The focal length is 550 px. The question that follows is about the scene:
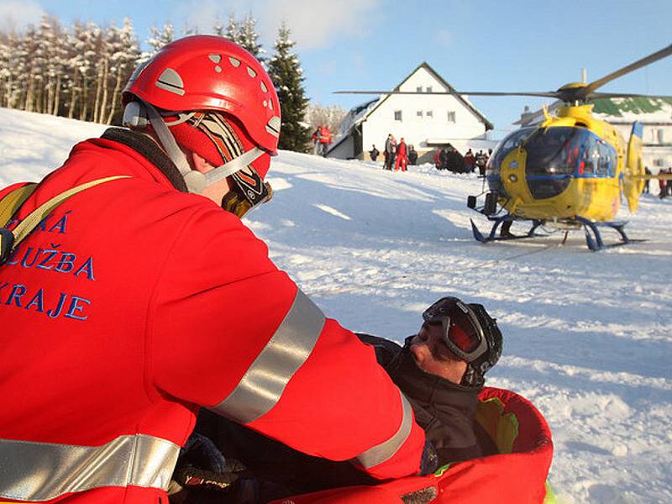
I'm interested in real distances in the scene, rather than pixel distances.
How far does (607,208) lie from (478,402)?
333 inches

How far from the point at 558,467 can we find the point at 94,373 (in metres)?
2.26

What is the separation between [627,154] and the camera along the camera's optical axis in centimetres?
1053

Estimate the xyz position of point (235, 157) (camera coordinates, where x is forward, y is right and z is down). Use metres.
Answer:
(1.56, -0.28, -0.27)

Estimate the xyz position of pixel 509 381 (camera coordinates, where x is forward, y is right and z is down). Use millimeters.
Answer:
(3523, 1105, 827)

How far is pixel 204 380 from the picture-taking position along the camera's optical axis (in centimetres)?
93

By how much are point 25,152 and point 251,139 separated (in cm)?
1385

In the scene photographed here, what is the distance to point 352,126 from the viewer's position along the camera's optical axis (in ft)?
135

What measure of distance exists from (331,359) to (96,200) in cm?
53

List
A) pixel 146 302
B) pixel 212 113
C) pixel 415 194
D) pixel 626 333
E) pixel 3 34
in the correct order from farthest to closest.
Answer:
pixel 3 34 > pixel 415 194 > pixel 626 333 > pixel 212 113 > pixel 146 302

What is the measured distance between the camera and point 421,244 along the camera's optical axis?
33.6 feet

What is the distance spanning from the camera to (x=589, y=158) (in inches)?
355

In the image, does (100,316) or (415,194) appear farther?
(415,194)

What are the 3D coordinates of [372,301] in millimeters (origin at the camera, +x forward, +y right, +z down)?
(5828, 385, 527)

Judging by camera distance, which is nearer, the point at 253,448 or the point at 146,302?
the point at 146,302

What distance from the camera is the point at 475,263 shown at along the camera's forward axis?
816 cm

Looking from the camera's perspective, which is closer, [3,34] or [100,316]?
[100,316]

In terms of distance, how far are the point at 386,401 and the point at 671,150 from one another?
42908 mm

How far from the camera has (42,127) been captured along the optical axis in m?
17.6

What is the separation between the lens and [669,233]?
12.4 meters

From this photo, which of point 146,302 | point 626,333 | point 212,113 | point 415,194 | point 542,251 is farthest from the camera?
point 415,194

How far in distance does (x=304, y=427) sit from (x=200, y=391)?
0.67ft

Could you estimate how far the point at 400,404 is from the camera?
1.16m
